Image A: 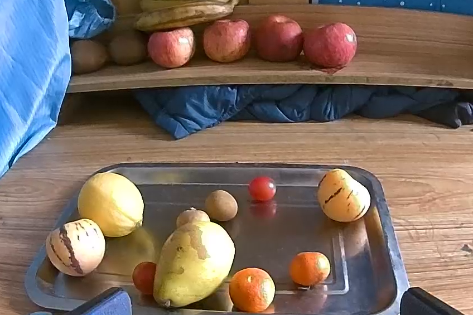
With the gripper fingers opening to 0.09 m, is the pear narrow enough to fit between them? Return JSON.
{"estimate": true}
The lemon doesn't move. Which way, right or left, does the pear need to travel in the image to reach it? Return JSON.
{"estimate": "left"}
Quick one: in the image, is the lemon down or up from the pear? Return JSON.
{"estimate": "up"}
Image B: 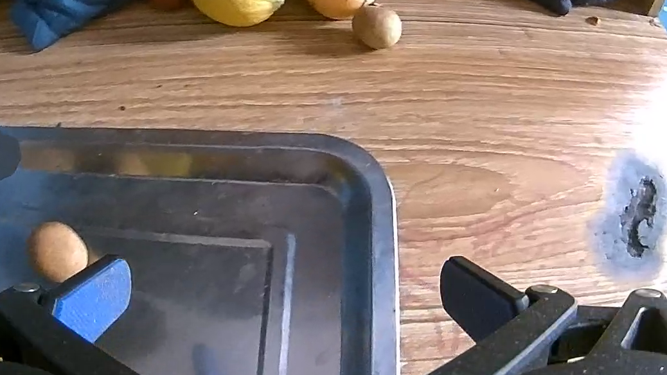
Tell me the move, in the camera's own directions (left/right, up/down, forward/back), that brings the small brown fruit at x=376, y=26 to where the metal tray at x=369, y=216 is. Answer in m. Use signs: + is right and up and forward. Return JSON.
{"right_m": -0.016, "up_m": -0.099, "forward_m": -0.062}
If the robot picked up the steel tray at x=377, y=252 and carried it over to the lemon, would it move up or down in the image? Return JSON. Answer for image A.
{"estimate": "up"}
